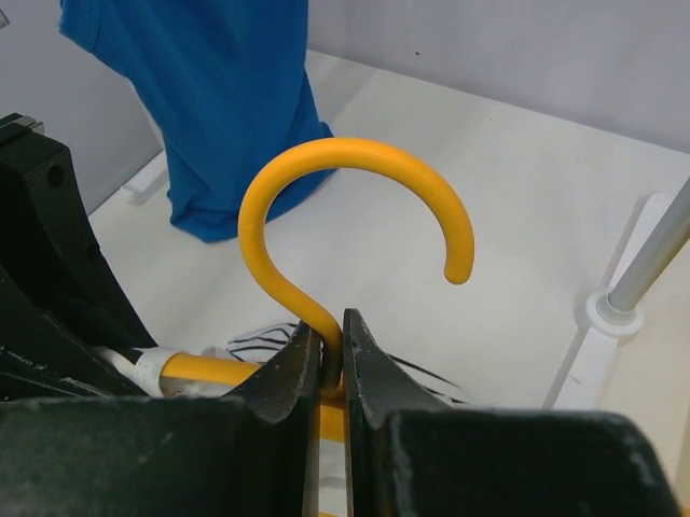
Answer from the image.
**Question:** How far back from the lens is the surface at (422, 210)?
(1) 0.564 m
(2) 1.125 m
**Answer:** (1)

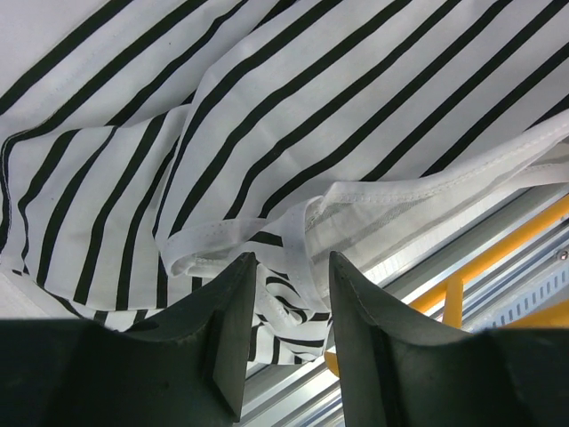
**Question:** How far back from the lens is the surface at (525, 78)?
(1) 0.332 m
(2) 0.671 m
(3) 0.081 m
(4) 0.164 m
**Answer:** (4)

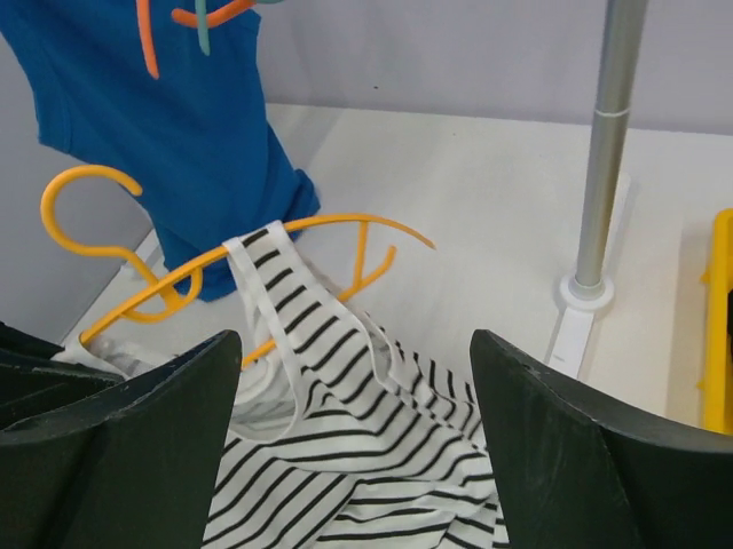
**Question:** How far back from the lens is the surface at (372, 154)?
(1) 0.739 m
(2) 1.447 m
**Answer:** (1)

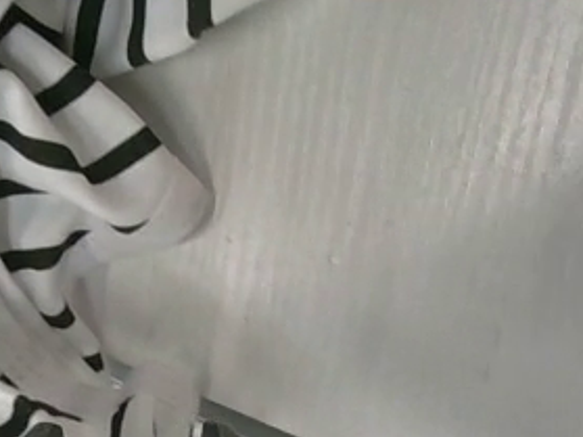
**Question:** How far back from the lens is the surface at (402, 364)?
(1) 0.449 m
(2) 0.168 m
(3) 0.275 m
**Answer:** (2)

